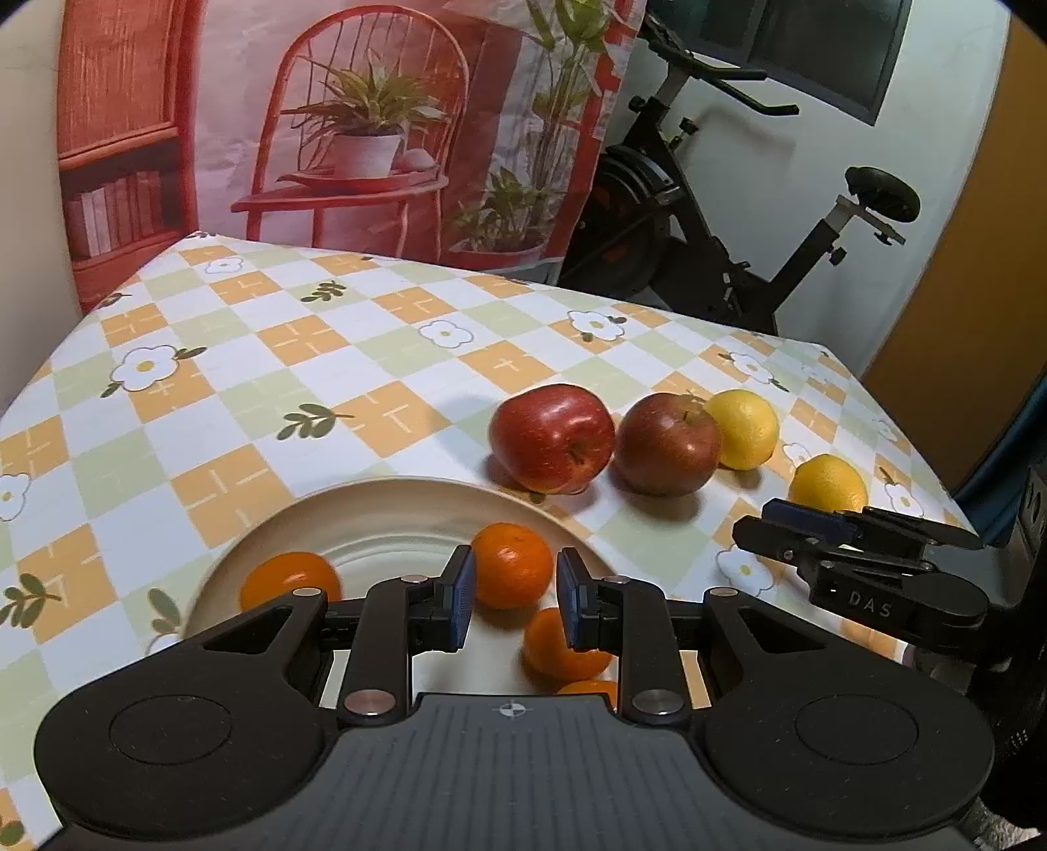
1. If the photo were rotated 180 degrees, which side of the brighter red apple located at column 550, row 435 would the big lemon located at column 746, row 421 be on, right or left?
left
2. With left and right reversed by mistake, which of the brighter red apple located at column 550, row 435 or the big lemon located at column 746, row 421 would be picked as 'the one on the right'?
the brighter red apple
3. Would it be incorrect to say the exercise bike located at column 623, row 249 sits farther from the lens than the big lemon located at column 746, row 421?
no
